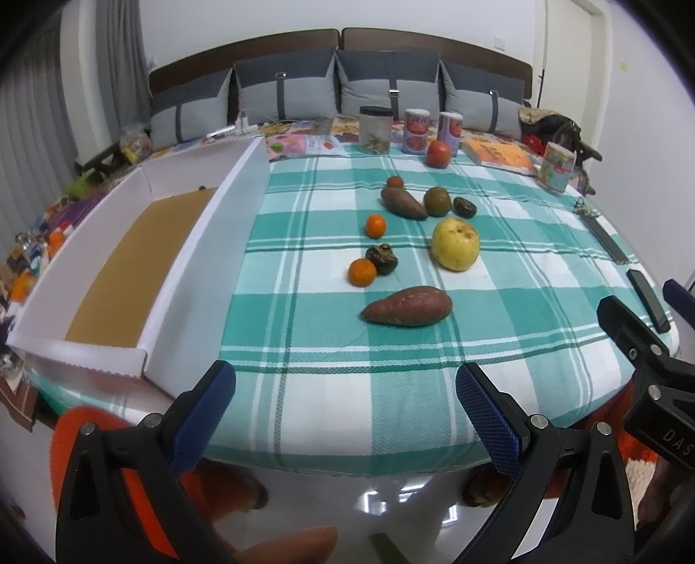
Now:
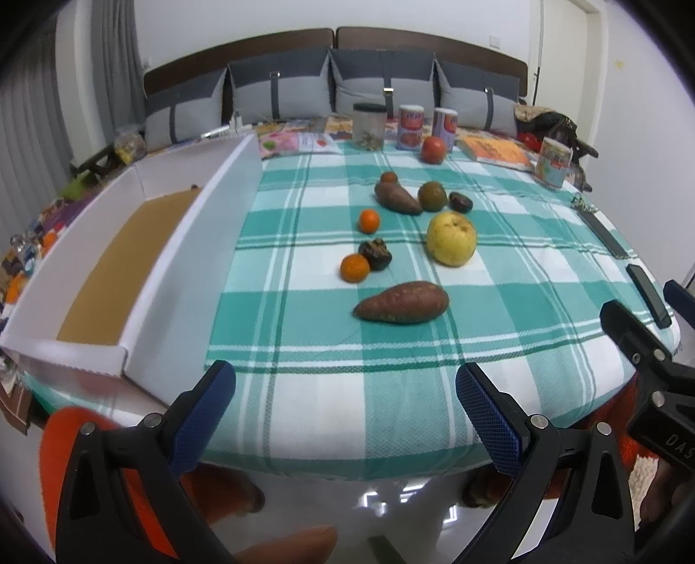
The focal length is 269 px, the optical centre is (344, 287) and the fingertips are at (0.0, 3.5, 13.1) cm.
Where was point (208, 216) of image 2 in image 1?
[220, 219]
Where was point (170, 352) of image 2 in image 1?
[185, 354]
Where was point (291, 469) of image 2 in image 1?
[299, 465]
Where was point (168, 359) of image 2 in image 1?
[183, 360]
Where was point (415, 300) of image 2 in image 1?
[420, 304]
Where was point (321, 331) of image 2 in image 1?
[330, 333]
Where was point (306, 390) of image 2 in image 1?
[315, 389]
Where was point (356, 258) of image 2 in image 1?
[363, 263]
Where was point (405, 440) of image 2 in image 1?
[409, 437]
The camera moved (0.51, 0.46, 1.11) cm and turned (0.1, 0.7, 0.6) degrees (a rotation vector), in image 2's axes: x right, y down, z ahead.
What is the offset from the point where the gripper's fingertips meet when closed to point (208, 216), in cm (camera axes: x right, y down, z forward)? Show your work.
In image 1: (220, 219)
Lens distortion: too large to triangulate
Estimated depth ≈ 25.2 cm
Right of the camera ≈ -14.4 cm
Down from the camera ≈ -7.5 cm
Offset = (right, down, depth) - fingertips = (-14.4, -7.5, 25.2) - (0.0, 3.5, 13.1) = (-14.4, -11.0, 12.1) cm
If I closed now, would that point be between the fingertips? no
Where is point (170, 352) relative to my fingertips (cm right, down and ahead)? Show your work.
In image 1: (185, 354)
Lens distortion: too large to triangulate
Estimated depth ≈ 16.8 cm
Right of the camera ≈ -13.2 cm
Down from the camera ≈ 5.0 cm
Offset = (right, down, depth) - fingertips = (-13.2, 5.0, 16.8) - (0.0, 3.5, 13.1) = (-13.2, 1.5, 3.7) cm
If I closed now, would that point be between the fingertips? no
